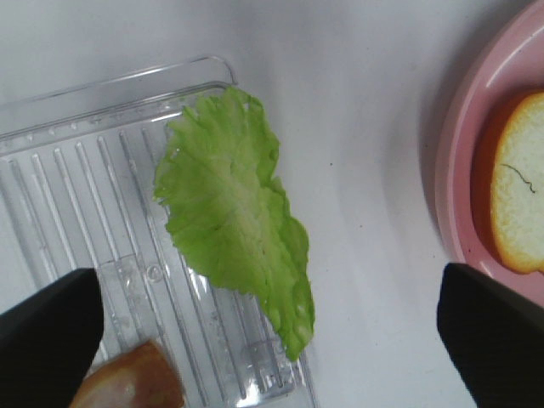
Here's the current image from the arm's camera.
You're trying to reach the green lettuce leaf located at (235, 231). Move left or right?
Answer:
I'm going with left.
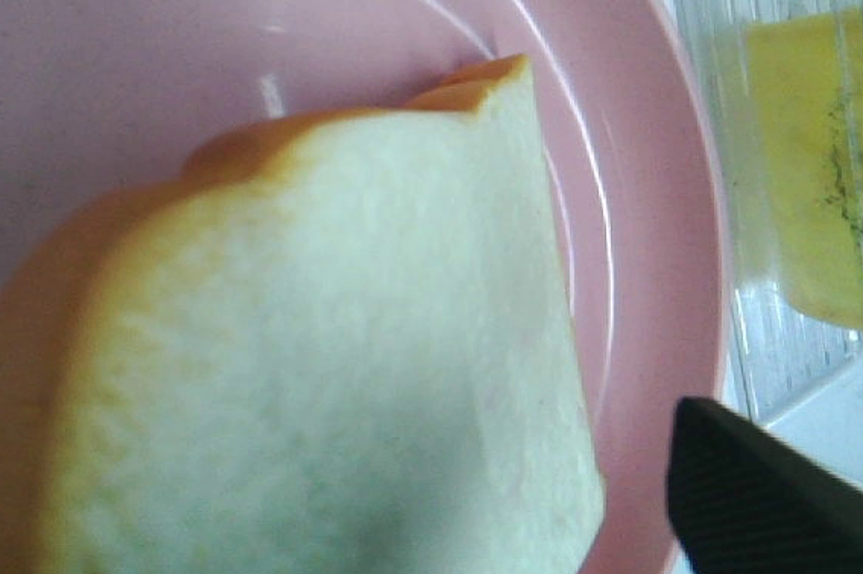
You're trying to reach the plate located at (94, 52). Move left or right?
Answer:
I'm going with left.
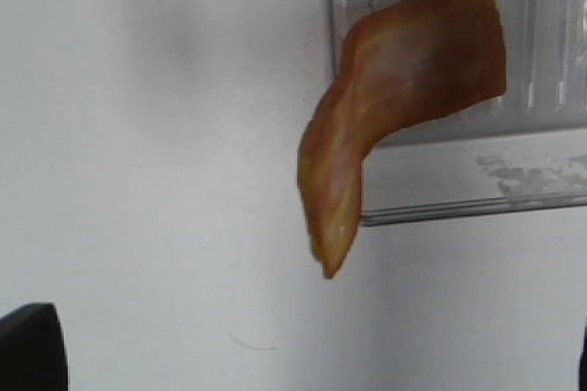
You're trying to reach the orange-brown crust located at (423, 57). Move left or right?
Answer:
I'm going with right.
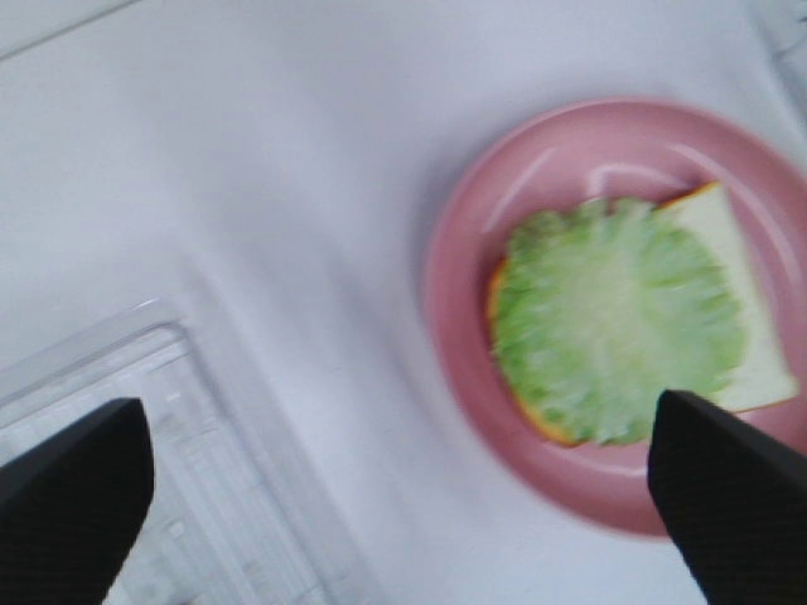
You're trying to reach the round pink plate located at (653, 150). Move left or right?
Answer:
I'm going with right.
